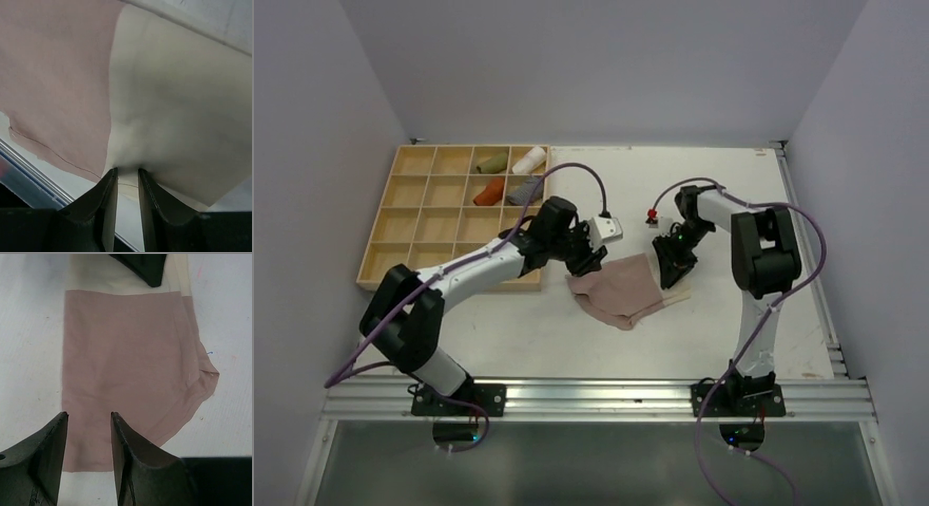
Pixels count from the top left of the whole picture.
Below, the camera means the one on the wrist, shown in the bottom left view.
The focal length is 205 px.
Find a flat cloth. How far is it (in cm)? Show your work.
Position in the image: (124, 359)
Opposite edges: (62, 363), (211, 363)
Size in pixels = 211 - 62 = 149 px
Real size: about 18.1 cm
Depth = focal length * real size / size in pixels = 205 * 18.1 / 149 = 24.9 cm
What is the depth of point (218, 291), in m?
0.251
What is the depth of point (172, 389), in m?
0.246
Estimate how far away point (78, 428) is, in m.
0.246
